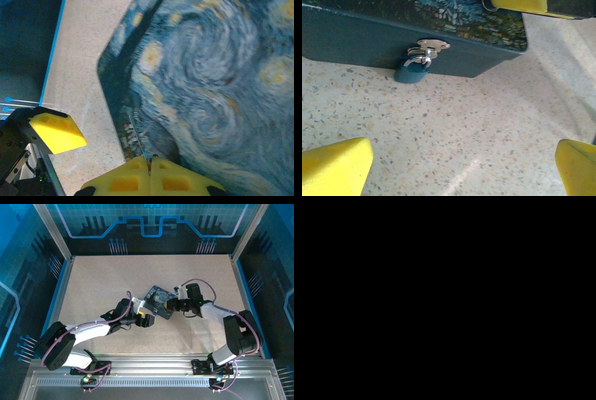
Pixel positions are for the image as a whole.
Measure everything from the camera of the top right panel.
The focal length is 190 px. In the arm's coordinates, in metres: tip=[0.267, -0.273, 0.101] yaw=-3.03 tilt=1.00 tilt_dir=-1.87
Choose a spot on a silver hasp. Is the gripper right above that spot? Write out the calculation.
Silver hasp: at (428, 47)
Spot straight below the gripper: (408, 154)
Offset right in the image ≈ -0.013 m, after correcting for the viewing angle (in raw pixels, the point is right of the landing spot)
Offset up in the image ≈ 0.068 m
Image right, in the arm's axes = (cos(yaw), sin(yaw)) = (cos(-3.03), sin(-3.03)) = (-0.994, -0.111)
Image up, in the arm's axes = (-sin(yaw), cos(yaw)) = (0.111, -0.994)
Move = offset right × image right + offset up × image up = -0.013 × (-0.994, -0.111) + 0.068 × (0.111, -0.994) = (0.020, -0.066) m
Goal = tip + move = (0.267, -0.273) + (0.020, -0.066) = (0.287, -0.339) m
Distance to move = √(0.020² + (-0.066)²) = 0.069 m
Lined up (within 0.02 m)? 0.069 ≥ 0.02, so no
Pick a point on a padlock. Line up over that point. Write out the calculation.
Padlock: at (412, 72)
Spot straight below the gripper: (408, 154)
Offset right in the image ≈ -0.013 m, after correcting for the viewing angle (in raw pixels, the point is right of the landing spot)
Offset up in the image ≈ 0.061 m
Image right, in the arm's axes = (cos(yaw), sin(yaw)) = (cos(-3.03), sin(-3.03)) = (-0.994, -0.111)
Image up, in the arm's axes = (-sin(yaw), cos(yaw)) = (0.111, -0.994)
Move = offset right × image right + offset up × image up = -0.013 × (-0.994, -0.111) + 0.061 × (0.111, -0.994) = (0.020, -0.059) m
Goal = tip + move = (0.267, -0.273) + (0.020, -0.059) = (0.287, -0.332) m
Distance to move = √(0.020² + (-0.059)²) = 0.062 m
Lined up before moving (within 0.02 m)? 0.062 ≥ 0.02, so no
